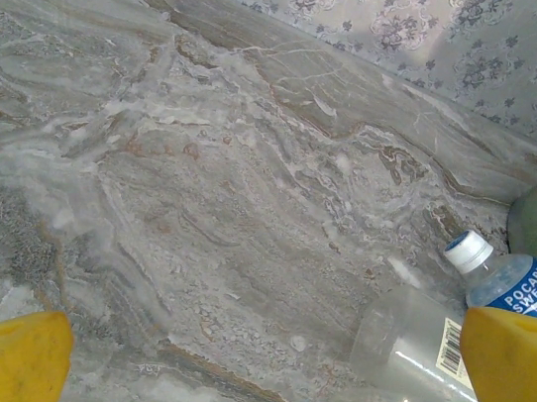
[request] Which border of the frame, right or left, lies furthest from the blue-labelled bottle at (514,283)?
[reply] left
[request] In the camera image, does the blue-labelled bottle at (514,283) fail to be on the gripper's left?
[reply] yes
